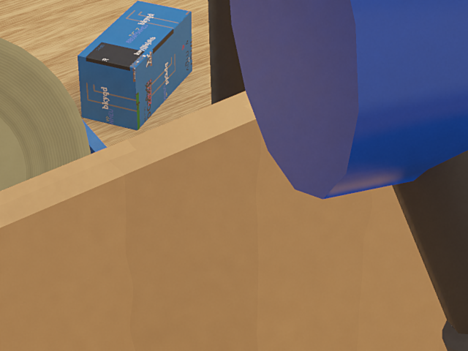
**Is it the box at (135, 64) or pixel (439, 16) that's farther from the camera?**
The box at (135, 64)

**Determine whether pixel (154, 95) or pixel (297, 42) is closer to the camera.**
Pixel (297, 42)

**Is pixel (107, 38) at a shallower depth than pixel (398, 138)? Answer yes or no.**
No

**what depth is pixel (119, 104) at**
4.2 ft

